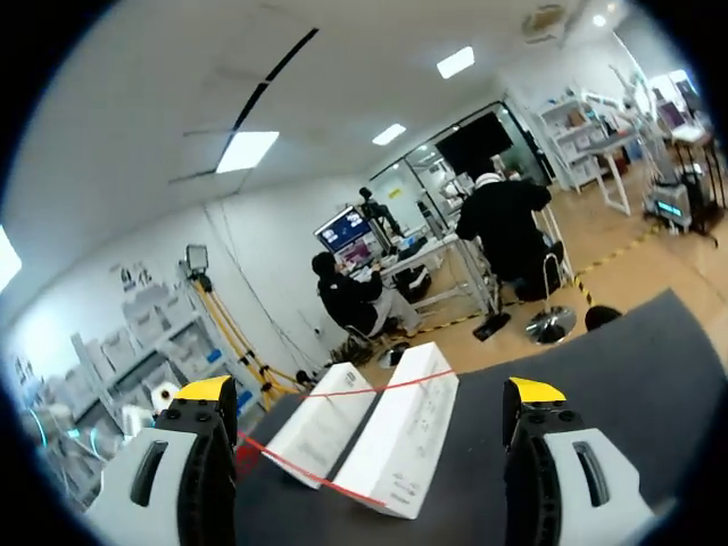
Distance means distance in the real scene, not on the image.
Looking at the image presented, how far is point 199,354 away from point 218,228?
1698 millimetres

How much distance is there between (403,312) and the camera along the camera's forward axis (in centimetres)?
227.0

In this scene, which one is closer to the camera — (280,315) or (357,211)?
(357,211)

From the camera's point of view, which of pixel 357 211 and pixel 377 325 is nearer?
pixel 377 325

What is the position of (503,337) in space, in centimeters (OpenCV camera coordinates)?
(95.3, 42.1, 149.6)

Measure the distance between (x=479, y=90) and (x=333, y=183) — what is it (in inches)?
147.51

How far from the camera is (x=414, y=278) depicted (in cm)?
337.0

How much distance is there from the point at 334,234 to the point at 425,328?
1.41 metres

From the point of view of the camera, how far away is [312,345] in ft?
9.65

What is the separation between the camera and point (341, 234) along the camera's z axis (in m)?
2.63

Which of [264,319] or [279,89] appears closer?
[279,89]

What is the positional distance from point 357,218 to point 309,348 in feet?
5.56

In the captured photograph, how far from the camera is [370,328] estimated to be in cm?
200.5

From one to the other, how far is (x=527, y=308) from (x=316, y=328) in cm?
250.3

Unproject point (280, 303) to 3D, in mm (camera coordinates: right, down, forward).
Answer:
(-1124, 308, 2845)

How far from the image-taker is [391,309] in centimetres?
223.3

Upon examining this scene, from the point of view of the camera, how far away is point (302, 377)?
203.0cm

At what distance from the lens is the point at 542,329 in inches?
49.00

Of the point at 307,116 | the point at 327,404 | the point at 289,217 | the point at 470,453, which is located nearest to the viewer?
the point at 470,453

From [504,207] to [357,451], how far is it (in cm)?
126.8

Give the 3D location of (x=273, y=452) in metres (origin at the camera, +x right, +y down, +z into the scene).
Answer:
(-0.174, 0.313, 0.322)

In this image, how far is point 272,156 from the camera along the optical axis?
2.61 m

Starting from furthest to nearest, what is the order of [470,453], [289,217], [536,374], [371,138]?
[371,138], [289,217], [536,374], [470,453]
